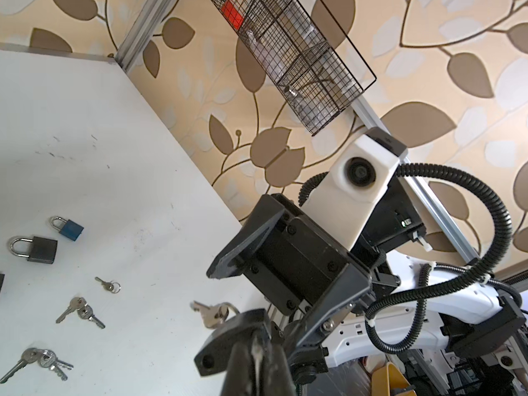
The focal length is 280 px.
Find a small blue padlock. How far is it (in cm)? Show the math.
Position in the image: (69, 230)
Edge pixels: (50, 219), (79, 234)
Span in pixels = √((79 - 50)² + (234 - 219)²) = 33 px
Real span ≈ 4.7 cm
Distance from the camera = focal length × real span / span in pixels = 280 × 4.7 / 33 = 39.9 cm
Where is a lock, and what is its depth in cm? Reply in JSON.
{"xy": [44, 247], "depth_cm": 37.9}
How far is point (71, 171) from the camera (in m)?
0.479
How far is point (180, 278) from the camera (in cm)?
52.6
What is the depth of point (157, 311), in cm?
45.9
